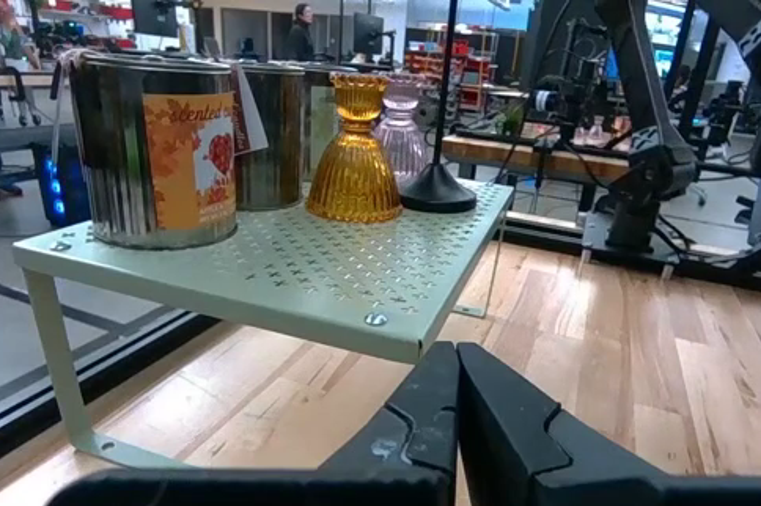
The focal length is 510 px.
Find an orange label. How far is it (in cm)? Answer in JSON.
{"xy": [187, 118], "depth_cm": 24.7}
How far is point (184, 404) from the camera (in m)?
0.355
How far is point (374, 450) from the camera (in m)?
0.063
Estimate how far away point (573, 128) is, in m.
1.472
